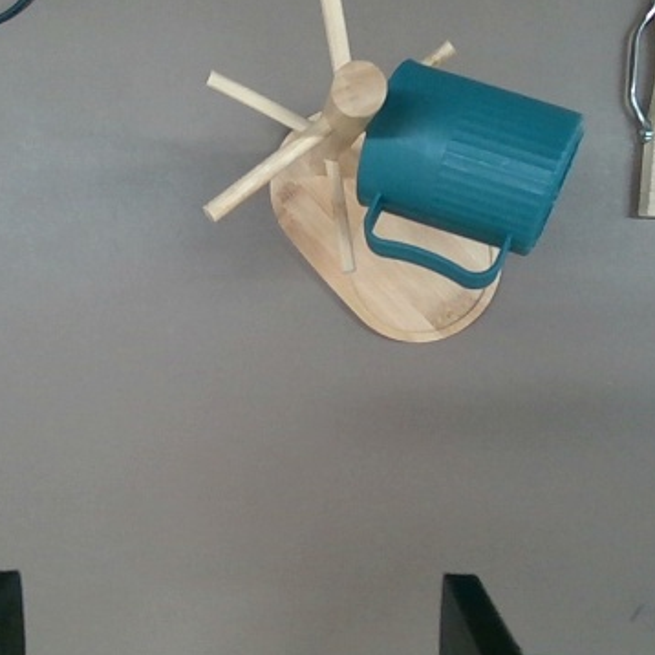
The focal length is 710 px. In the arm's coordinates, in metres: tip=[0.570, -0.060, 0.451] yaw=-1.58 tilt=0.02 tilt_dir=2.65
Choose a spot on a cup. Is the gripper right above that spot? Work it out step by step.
Cup: at (467, 158)
Where the gripper would land: (271, 362)
Gap right in the image ≈ 0.105 m
Gap up in the image ≈ 0.134 m
Image right, in the arm's axes = (cos(yaw), sin(yaw)) = (cos(-1.58), sin(-1.58)) = (-0.009, -1.000)
Image up, in the arm's axes = (-sin(yaw), cos(yaw)) = (1.000, -0.009)
Move = gap right × image right + gap up × image up = 0.105 × (-0.009, -1.000) + 0.134 × (1.000, -0.009) = (0.133, -0.106) m
Target = tip + move = (0.570, -0.060) + (0.133, -0.106) = (0.703, -0.166) m
Distance to move = √(0.133² + (-0.106)²) = 0.170 m
Lined up (within 0.02 m)? 0.170 ≥ 0.02, so no
